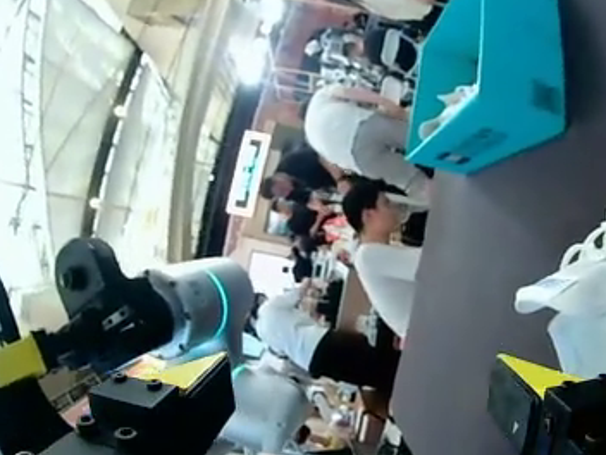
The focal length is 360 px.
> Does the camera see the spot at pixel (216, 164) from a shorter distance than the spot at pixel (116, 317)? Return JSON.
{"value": false}
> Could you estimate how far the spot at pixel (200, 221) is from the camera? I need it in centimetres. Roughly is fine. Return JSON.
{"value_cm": 710}
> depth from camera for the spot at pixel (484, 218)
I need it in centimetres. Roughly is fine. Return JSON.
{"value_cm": 60}
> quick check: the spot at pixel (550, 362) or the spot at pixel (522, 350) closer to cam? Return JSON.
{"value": "spot at pixel (550, 362)"}
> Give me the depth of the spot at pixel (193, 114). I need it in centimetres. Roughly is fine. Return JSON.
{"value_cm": 606}
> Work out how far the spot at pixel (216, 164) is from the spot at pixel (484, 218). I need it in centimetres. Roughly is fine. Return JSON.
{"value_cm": 674}
